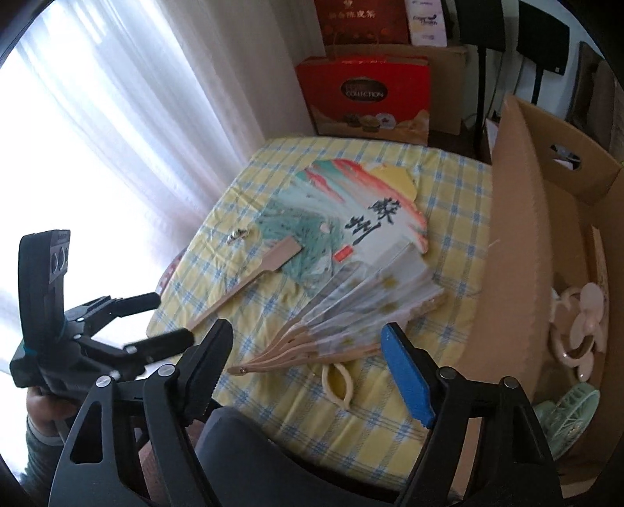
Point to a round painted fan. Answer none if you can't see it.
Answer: (x=350, y=218)
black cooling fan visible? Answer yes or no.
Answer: No
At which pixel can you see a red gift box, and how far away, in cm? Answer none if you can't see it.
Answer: (x=366, y=98), 48 centimetres
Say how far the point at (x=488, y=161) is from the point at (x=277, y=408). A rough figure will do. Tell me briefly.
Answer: Somewhere around 64 centimetres.
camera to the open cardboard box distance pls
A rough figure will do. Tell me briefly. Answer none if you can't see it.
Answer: Estimated at 15 centimetres.
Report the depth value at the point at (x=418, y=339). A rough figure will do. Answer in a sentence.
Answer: The camera is 19 centimetres from the point at (x=418, y=339).
